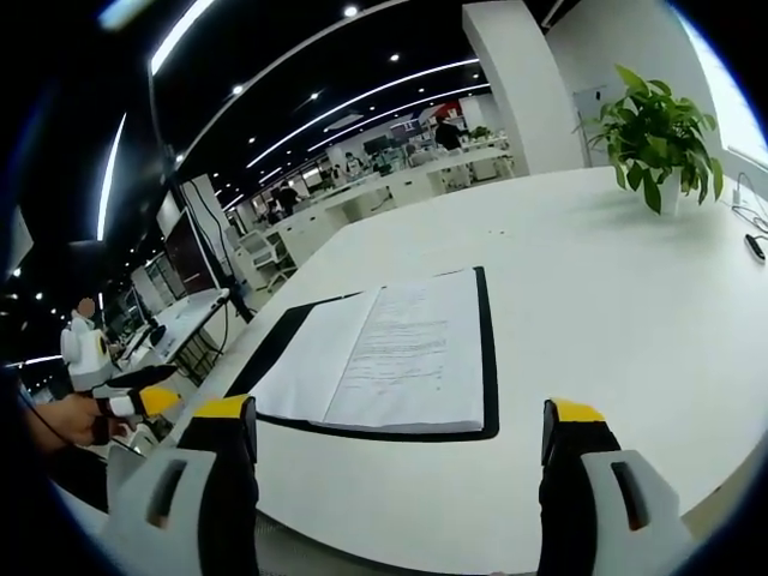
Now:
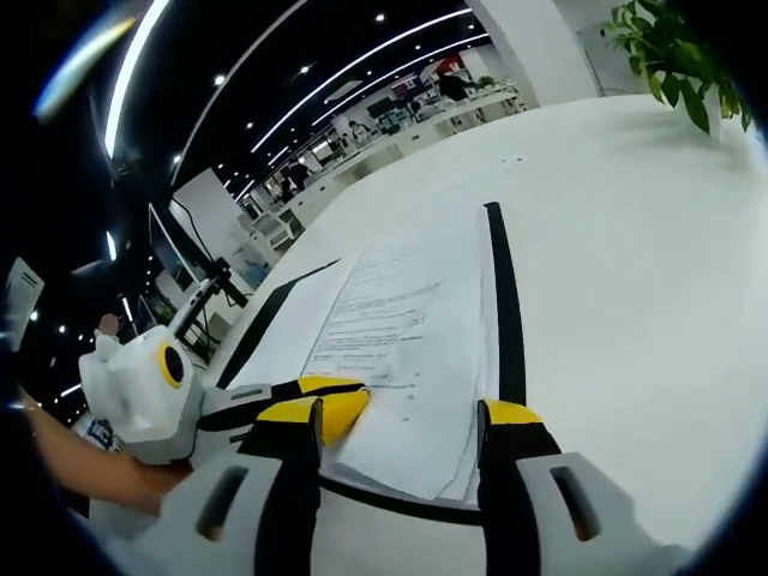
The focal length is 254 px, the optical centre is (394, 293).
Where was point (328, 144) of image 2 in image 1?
[318, 172]
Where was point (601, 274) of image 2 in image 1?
[543, 318]
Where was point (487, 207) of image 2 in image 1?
[475, 269]
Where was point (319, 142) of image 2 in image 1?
[311, 168]
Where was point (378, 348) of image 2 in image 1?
[407, 355]
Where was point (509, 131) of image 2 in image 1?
[496, 200]
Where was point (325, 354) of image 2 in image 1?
[364, 359]
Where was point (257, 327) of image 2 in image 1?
[275, 338]
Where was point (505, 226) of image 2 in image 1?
[487, 285]
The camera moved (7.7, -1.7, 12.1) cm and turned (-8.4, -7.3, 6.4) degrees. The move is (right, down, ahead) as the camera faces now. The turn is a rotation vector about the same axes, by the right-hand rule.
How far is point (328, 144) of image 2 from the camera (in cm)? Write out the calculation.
In image 1: (318, 172)
Lens distortion: too large to triangulate
Depth by eye: about 500.1 cm
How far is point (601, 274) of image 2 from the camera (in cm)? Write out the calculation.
In image 1: (543, 318)
Lens distortion: too large to triangulate
Depth by eye: about 13.9 cm
